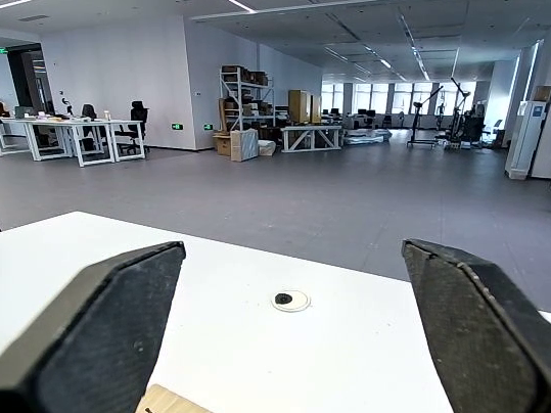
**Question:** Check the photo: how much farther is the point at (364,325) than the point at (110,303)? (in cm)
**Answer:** Close to 32.8 centimetres.

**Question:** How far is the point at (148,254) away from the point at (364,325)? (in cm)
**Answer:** Somewhere around 37.3 centimetres.

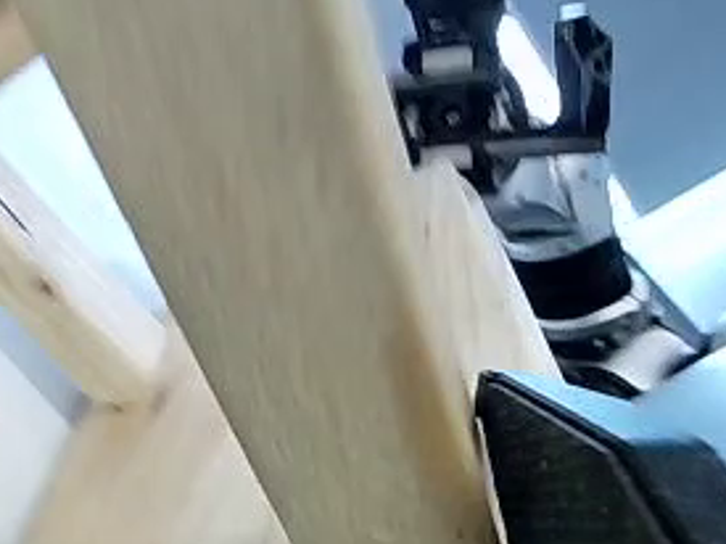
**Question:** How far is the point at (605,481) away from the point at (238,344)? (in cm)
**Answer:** Somewhere around 3.9 centimetres.

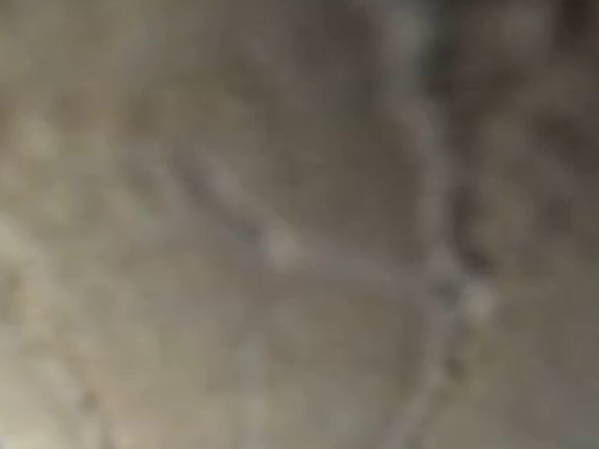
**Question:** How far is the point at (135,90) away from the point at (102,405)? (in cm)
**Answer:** Somewhere around 2.7 centimetres.

